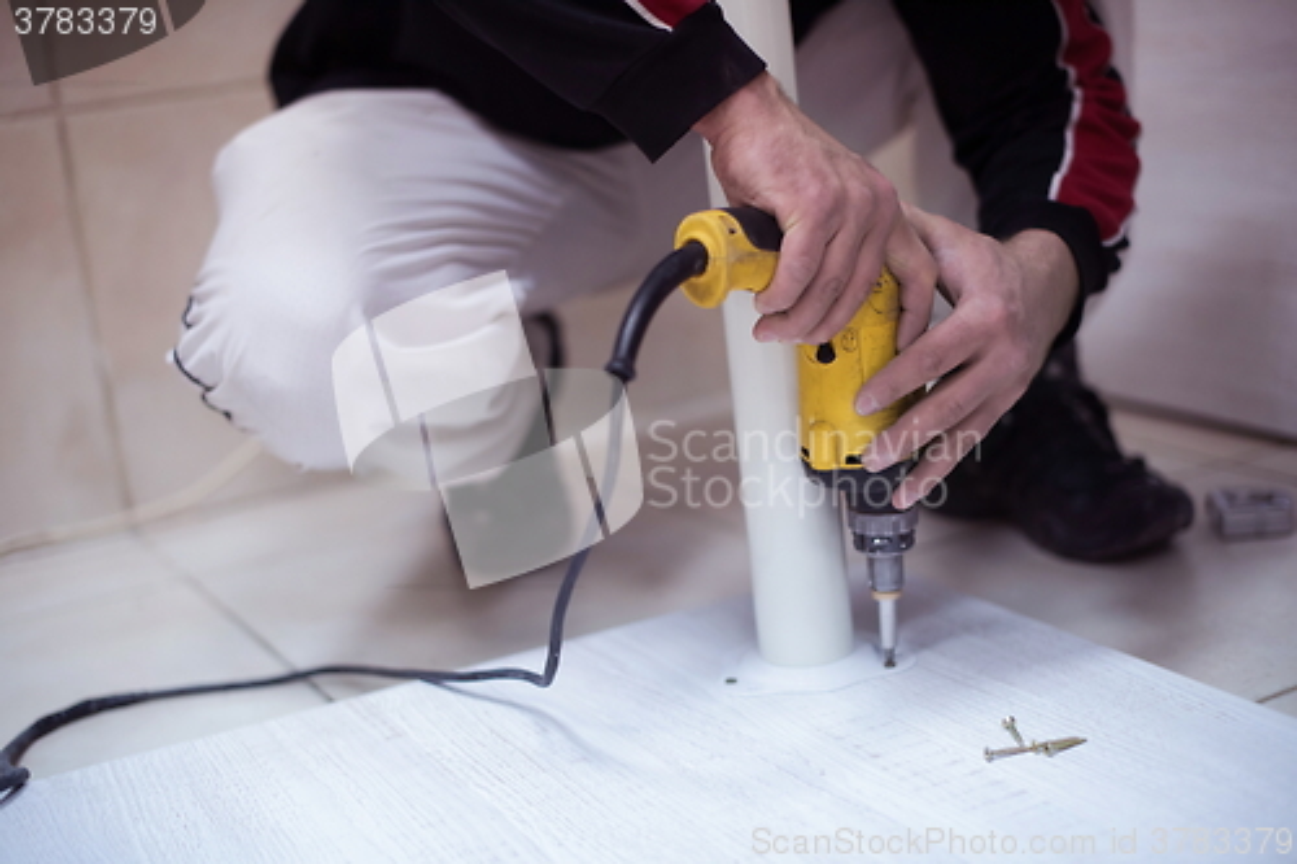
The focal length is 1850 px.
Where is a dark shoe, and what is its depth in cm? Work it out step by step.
Pixel: (1064, 478)
Edge pixels: (981, 444), (1189, 525)
Span in the image = √((1189 − 981)² + (525 − 444)²) = 223 px
True span ≈ 17.2 cm
Depth = focal length × true span / span in the image = 1850 × 17.2 / 223 = 142.7 cm
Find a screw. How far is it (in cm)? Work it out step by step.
Pixel: (1036, 748)
Edge pixels: (984, 756), (1082, 740)
Span in the image = √((1082 − 984)² + (756 − 740)²) = 99 px
True span ≈ 5.6 cm
Depth = focal length × true span / span in the image = 1850 × 5.6 / 99 = 104.6 cm
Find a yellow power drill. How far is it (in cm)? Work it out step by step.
Pixel: (821, 380)
Edge pixels: (696, 214), (893, 660)
Span in the image = √((893 − 696)² + (660 − 214)²) = 488 px
True span ≈ 27.9 cm
Depth = focal length × true span / span in the image = 1850 × 27.9 / 488 = 105.8 cm
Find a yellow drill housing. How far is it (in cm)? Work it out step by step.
Pixel: (813, 361)
Edge pixels: (704, 211), (880, 432)
Span in the image = √((880 − 704)² + (432 − 211)²) = 283 px
True span ≈ 16.1 cm
Depth = focal length × true span / span in the image = 1850 × 16.1 / 283 = 105.2 cm
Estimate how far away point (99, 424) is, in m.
1.65
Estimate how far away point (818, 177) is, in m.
1.01
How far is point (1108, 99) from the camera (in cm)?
129.1
